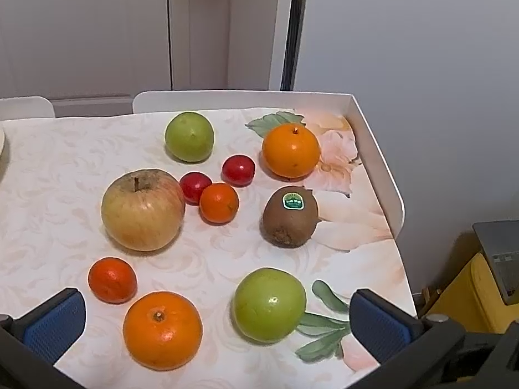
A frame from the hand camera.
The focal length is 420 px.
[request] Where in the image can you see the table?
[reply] 32,253
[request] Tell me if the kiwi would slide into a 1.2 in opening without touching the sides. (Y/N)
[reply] N.
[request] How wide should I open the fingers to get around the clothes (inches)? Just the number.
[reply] No clothes in this image.
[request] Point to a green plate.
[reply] No green plate in view.
